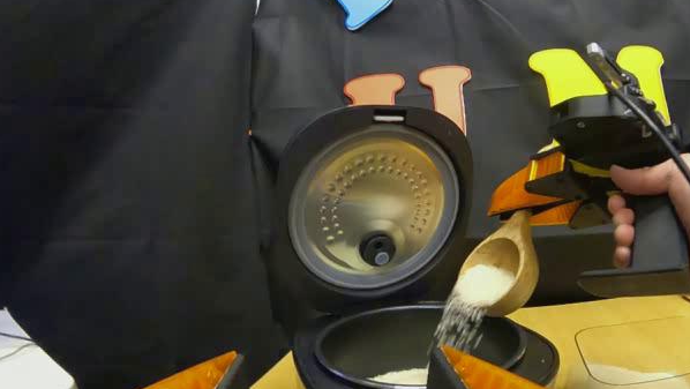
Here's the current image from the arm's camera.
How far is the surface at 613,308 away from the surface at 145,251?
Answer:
1055 millimetres.
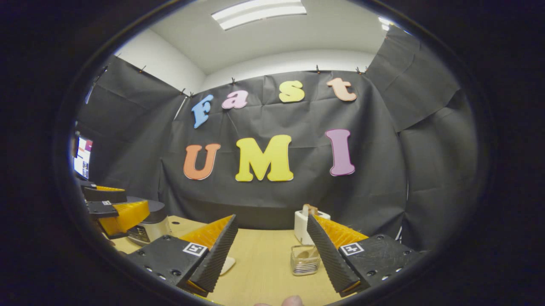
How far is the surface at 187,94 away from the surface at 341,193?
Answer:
1830 millimetres.
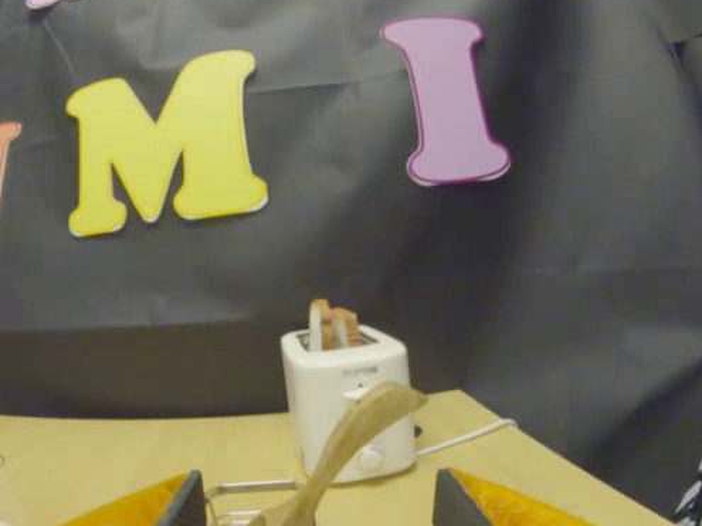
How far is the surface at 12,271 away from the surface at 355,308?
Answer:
616 millimetres.
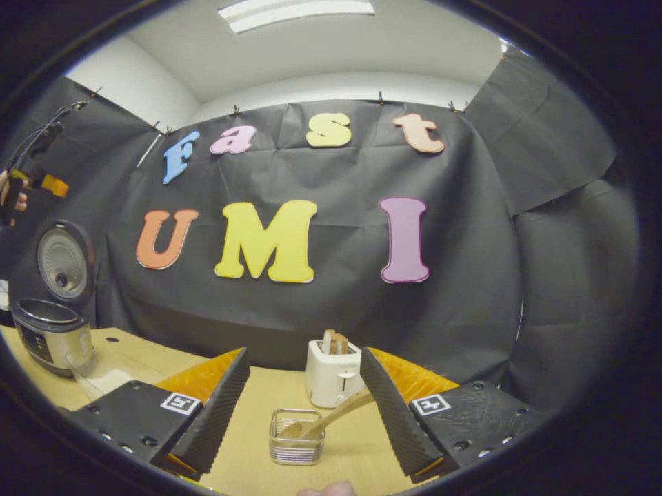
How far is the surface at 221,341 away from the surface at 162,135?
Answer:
1490 millimetres.
